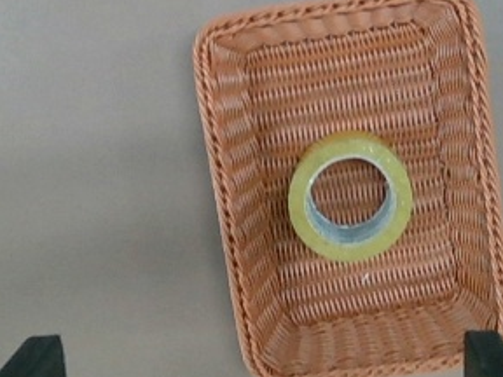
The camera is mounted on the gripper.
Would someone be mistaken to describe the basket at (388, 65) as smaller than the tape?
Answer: yes
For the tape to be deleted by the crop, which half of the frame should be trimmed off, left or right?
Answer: right
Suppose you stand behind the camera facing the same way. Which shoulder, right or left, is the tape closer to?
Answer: right
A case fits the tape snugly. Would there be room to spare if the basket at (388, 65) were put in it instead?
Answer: no
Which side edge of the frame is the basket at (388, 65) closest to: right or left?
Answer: right
